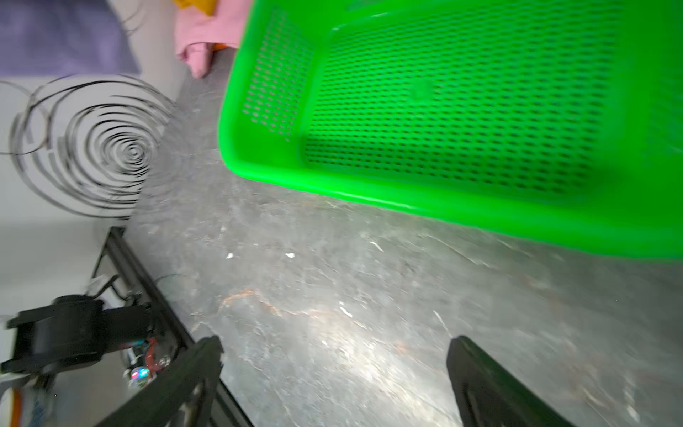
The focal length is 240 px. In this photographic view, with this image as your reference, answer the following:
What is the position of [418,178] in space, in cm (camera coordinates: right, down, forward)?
(8.5, -3.3, 24.0)

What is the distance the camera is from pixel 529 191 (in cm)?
19.3

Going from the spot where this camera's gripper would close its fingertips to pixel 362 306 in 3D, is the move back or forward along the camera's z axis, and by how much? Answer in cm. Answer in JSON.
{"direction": "forward", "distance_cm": 15.1}

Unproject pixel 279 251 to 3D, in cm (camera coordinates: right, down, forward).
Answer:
(-7.2, 4.7, 31.5)

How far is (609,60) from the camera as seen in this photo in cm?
18.3

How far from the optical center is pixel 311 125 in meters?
0.326

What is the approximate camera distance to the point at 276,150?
30.9 centimetres

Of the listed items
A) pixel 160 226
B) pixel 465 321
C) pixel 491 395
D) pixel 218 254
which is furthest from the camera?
pixel 160 226

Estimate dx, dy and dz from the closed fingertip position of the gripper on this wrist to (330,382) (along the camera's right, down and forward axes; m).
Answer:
(-0.005, 0.114, 0.154)

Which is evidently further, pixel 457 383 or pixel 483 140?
pixel 483 140

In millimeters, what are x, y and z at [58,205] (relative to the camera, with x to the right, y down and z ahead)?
(-593, -15, 513)

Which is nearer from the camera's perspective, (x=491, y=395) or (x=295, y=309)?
(x=491, y=395)

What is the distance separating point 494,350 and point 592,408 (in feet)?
0.187

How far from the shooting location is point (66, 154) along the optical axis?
0.494m

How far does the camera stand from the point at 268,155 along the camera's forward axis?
300 millimetres

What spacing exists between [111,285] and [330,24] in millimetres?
612

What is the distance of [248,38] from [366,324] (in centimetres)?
32.0

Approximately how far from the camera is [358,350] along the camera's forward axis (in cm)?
24.1

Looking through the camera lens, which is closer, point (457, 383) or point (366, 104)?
point (457, 383)

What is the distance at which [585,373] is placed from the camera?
16.2cm

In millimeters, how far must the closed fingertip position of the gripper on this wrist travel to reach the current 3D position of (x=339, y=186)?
107

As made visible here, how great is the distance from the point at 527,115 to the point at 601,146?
0.053 metres

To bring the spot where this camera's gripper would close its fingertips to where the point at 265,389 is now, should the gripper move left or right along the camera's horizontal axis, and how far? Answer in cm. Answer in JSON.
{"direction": "left", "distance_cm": 8.3}

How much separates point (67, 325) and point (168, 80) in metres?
0.514

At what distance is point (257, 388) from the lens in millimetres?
294

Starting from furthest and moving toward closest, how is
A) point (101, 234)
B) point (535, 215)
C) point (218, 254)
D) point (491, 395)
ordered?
point (101, 234) → point (218, 254) → point (535, 215) → point (491, 395)

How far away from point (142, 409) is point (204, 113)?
0.515m
